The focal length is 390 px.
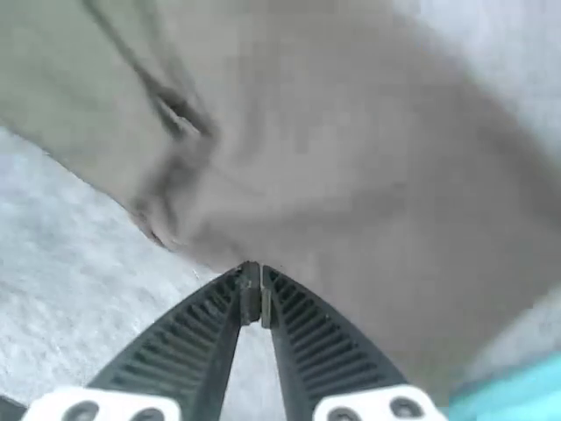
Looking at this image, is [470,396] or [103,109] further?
[470,396]

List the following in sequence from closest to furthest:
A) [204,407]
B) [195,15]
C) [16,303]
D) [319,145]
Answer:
1. [204,407]
2. [195,15]
3. [319,145]
4. [16,303]

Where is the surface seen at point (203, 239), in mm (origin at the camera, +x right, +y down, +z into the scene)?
(-45, 15, 209)

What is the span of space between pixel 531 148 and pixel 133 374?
0.640 ft

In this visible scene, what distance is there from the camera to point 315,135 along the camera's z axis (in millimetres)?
188

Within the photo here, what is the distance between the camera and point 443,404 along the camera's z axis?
0.842ft

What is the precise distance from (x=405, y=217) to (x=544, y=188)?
0.229 feet

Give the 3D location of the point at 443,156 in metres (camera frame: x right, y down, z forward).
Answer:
(0.075, -0.026, 0.192)

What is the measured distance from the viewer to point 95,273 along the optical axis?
0.711 ft

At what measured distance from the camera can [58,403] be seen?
7.1 centimetres

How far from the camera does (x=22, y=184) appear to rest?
0.196 m

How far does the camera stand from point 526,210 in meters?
0.204

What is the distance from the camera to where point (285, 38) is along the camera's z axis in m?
0.171

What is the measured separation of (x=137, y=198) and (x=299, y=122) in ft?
0.295

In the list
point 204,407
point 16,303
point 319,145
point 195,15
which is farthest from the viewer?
point 16,303

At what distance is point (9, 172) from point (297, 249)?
148mm

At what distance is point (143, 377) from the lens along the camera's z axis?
82 millimetres

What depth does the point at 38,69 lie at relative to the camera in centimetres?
17.6

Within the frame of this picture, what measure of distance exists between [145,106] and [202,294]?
108 millimetres

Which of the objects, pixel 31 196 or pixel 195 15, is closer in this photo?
pixel 195 15

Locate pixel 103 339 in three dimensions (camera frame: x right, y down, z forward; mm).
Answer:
(-110, 76, 235)

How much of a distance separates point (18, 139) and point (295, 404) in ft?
0.597
